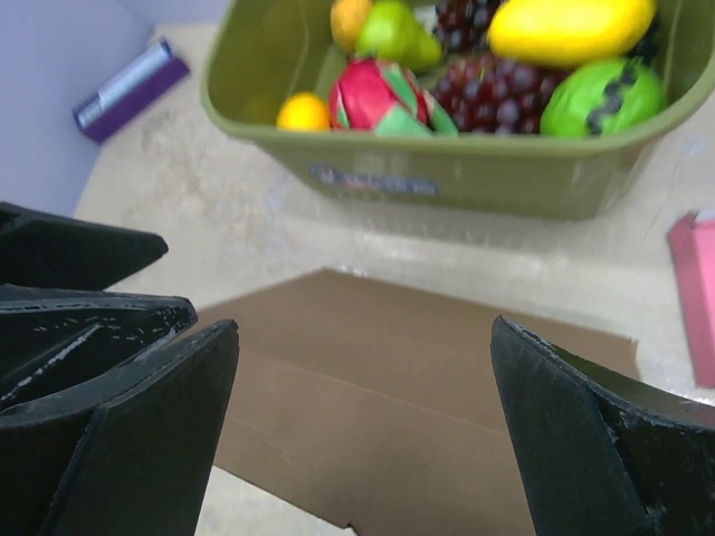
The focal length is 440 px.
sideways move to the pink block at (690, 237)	right 25.9 centimetres
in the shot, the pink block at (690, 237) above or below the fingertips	above
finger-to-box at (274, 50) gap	40.4 centimetres
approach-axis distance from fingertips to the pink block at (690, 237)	16.2 centimetres
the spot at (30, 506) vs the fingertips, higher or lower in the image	lower
